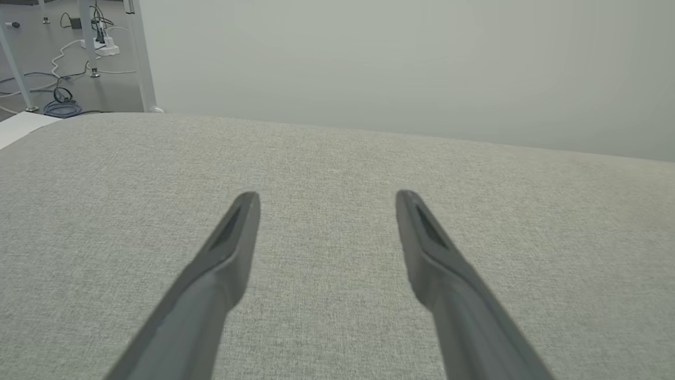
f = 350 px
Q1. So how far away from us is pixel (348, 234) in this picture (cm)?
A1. 28 cm

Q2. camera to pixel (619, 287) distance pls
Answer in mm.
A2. 275 mm

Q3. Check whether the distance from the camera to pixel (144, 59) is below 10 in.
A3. no

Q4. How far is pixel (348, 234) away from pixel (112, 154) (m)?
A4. 0.26 m

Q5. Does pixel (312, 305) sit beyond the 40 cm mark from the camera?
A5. no

